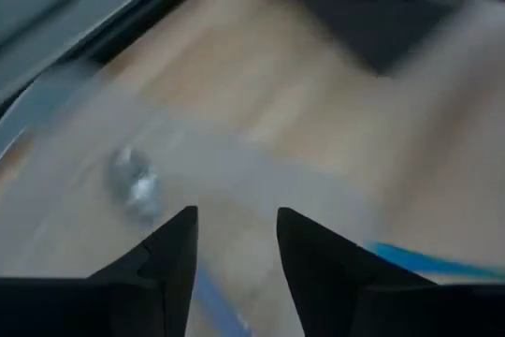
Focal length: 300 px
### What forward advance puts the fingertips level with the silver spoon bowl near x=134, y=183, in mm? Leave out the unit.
104

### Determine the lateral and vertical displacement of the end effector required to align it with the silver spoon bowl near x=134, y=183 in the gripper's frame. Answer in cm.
6.8 to the left, then 2.6 down

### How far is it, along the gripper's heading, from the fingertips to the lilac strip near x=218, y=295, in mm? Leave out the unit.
62

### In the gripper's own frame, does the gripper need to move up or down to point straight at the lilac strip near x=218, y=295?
down

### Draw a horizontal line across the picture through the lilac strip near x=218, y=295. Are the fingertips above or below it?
above

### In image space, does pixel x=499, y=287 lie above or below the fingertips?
below

